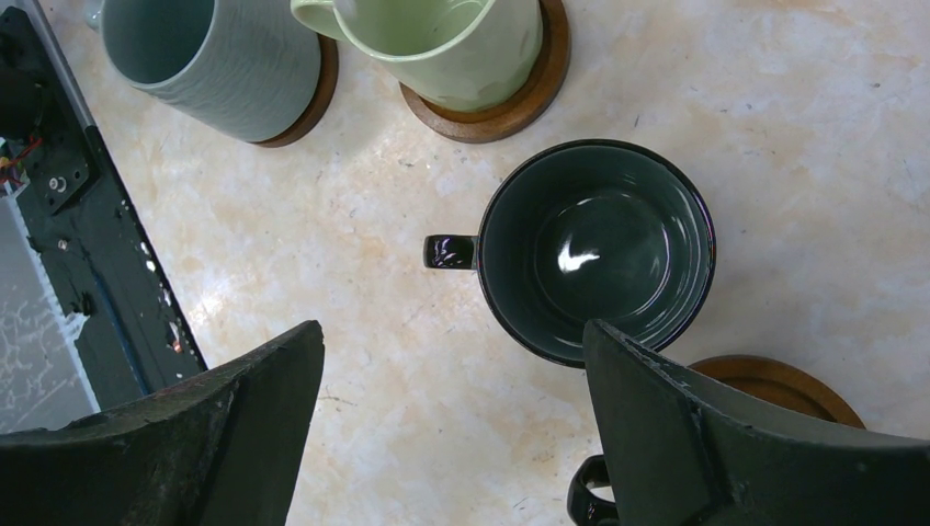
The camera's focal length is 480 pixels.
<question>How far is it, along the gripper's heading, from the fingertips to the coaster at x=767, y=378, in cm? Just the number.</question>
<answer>2.9</answer>
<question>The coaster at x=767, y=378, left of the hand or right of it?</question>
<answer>right</answer>
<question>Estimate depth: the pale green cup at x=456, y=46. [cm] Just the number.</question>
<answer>20.1</answer>
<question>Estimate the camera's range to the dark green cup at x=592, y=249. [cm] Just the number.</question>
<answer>26.3</answer>
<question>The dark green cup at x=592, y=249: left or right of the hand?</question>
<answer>right</answer>
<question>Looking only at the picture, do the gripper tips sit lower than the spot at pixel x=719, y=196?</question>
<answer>yes</answer>
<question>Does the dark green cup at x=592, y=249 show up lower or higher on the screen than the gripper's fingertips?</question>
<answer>higher</answer>
